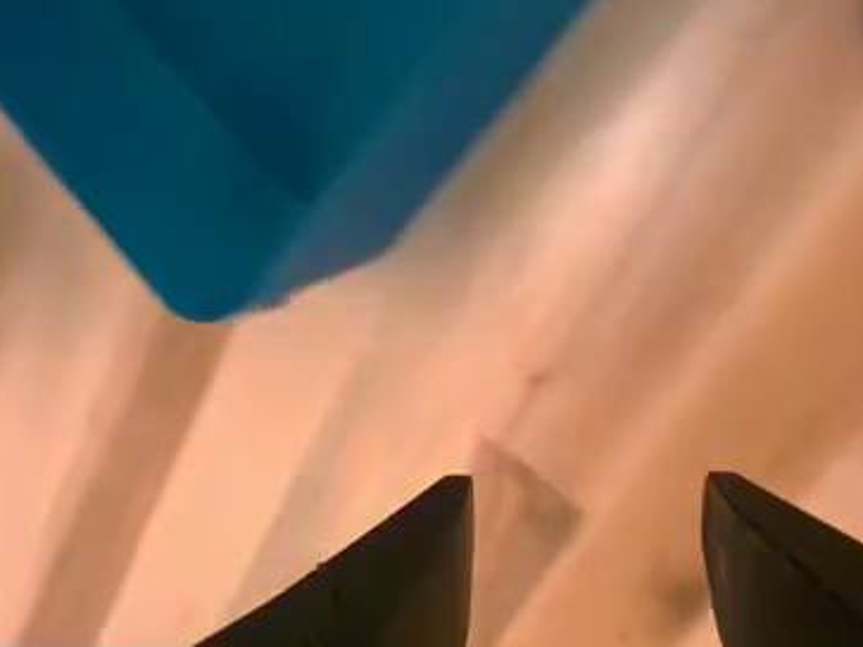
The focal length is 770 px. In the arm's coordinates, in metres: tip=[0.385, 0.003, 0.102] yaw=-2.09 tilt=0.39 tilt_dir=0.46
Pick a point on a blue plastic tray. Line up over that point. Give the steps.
Blue plastic tray: pixel (250, 86)
Where the gripper would land: (689, 396)
Error right in the image ≈ -0.137 m
Error up in the image ≈ 0.091 m
Image right, in the arm's axes = (cos(yaw), sin(yaw)) = (cos(-2.09), sin(-2.09)) = (-0.496, -0.868)
Image up, in the arm's axes = (-sin(yaw), cos(yaw)) = (0.868, -0.496)
Move = error right × image right + error up × image up = -0.137 × (-0.496, -0.868) + 0.091 × (0.868, -0.496) = (0.147, 0.074) m
Goal = tip + move = (0.385, 0.003) + (0.147, 0.074) = (0.532, 0.077) m
Distance to move = √(0.147² + 0.074²) = 0.165 m
Lined up before moving (within 0.02 m)? 0.165 ≥ 0.02, so no
